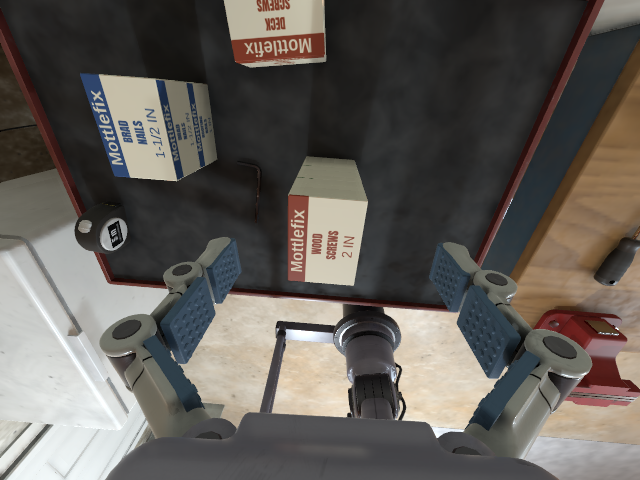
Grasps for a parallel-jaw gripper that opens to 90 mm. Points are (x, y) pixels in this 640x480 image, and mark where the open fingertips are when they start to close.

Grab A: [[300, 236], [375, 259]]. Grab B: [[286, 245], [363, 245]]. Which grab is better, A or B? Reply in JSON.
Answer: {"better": "B", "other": "finger_hits_object"}

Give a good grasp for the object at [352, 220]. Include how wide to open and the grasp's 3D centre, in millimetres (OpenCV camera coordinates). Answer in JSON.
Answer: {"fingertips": [[283, 227], [367, 233]], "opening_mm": 90, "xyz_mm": [6, -10, 268]}

